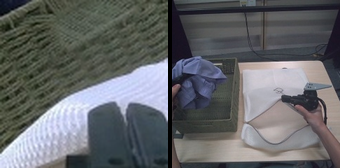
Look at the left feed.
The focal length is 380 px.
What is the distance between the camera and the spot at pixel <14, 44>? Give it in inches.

Around 11.9 in.

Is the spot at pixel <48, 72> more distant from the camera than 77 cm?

No.

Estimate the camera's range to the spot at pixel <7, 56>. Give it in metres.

Around 0.304 m.

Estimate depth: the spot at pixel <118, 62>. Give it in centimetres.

Around 35.6 cm.

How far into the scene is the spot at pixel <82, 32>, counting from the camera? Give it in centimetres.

Around 34.2 cm.

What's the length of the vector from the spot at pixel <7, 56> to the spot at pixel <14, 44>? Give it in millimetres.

Around 11 mm.

